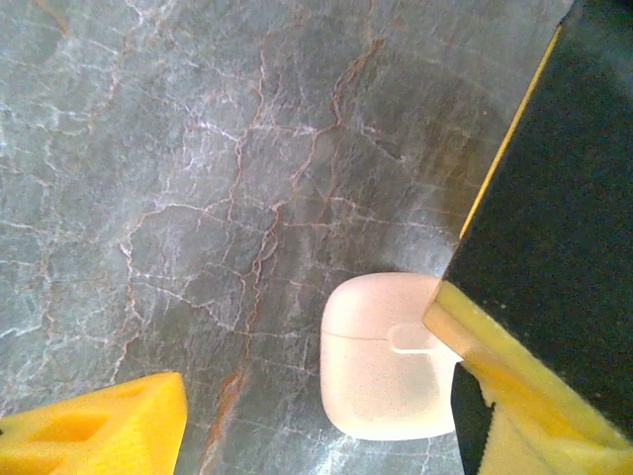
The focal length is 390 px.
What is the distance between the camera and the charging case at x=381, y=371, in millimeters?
104 mm.
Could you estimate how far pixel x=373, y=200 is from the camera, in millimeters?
122 mm.
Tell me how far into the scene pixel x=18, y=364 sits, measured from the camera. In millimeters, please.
105 mm.
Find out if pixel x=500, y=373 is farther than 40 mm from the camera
Yes.
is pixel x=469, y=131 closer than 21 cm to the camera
Yes.
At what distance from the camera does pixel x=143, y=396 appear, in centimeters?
7.9 cm.
